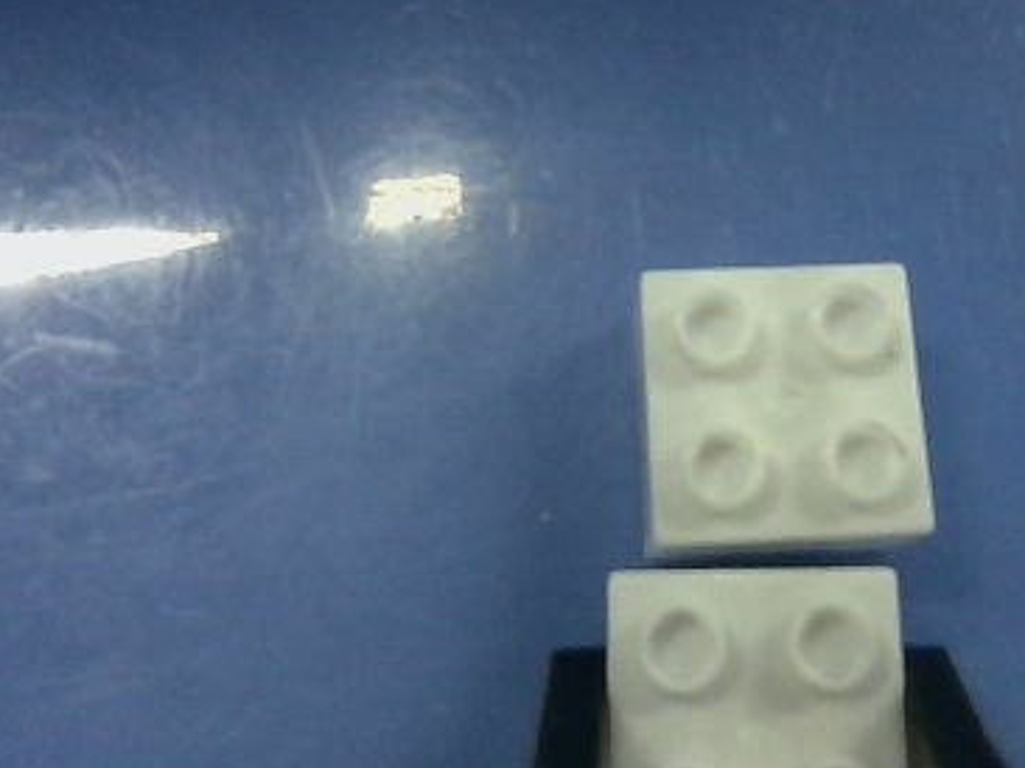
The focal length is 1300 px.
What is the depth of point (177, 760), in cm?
15.3
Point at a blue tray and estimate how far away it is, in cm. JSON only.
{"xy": [315, 63], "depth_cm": 18.2}
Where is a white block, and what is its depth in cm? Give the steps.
Position in the image: (754, 758)
Edges: (609, 728), (903, 728)
Span in pixels = 903 - 609 = 294 px
Physical span ≈ 3.2 cm
Depth = focal length · physical span / span in pixels = 1300 · 3.2 / 294 = 14.1 cm
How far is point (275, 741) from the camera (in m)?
0.15
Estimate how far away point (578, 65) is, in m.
0.18
